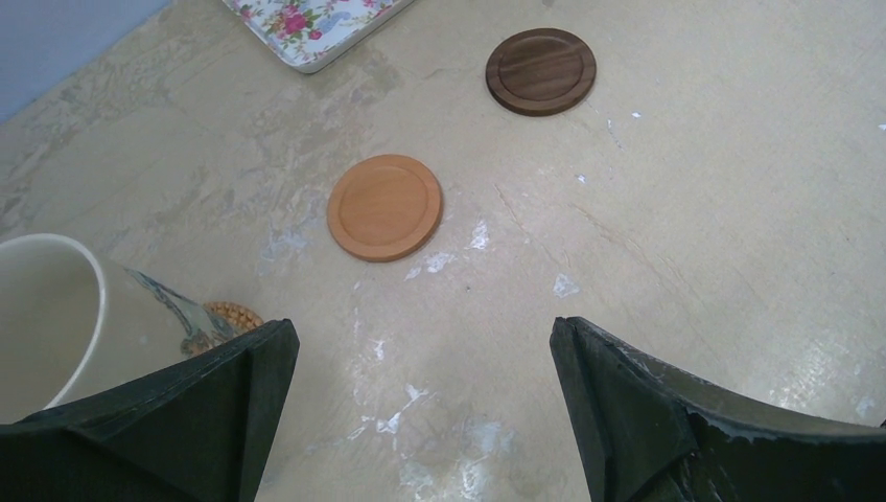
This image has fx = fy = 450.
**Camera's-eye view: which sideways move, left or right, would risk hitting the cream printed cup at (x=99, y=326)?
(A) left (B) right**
A

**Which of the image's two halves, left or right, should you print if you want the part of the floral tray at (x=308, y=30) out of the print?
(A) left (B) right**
B

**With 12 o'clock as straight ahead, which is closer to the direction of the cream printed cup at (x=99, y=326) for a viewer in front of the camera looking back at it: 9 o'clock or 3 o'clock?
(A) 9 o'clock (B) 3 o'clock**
B

